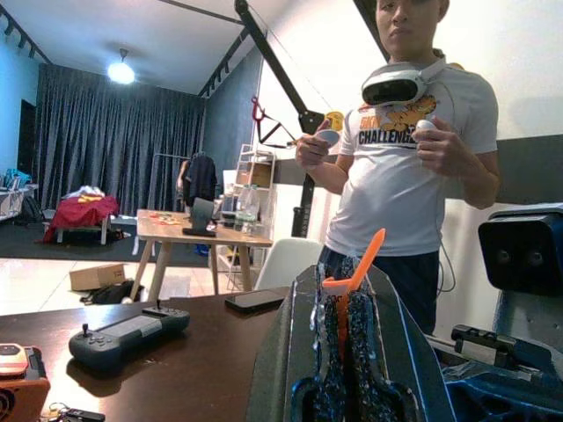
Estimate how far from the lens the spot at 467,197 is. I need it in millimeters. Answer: Somewhere near 874mm.
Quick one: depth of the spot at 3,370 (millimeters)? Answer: The spot at 3,370 sits about 318mm away.
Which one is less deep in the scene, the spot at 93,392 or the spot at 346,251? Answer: The spot at 93,392, it seems.
